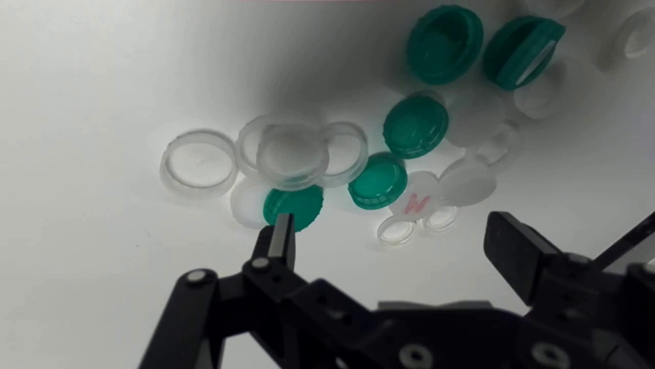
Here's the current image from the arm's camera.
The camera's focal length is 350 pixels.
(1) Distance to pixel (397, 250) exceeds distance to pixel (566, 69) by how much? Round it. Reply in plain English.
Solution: Looks like 3 inches.
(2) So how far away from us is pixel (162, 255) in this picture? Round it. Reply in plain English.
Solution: Estimated at 9 inches.
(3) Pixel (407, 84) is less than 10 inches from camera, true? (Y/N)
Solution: Y
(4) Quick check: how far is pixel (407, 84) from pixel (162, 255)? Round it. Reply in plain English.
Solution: Just about 8 inches.
